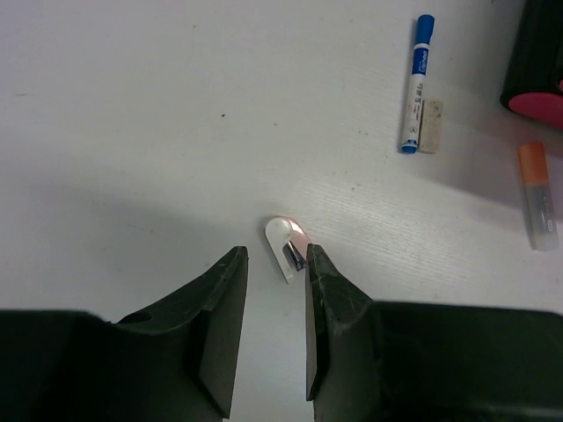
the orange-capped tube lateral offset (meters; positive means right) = 0.275
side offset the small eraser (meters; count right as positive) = 0.157
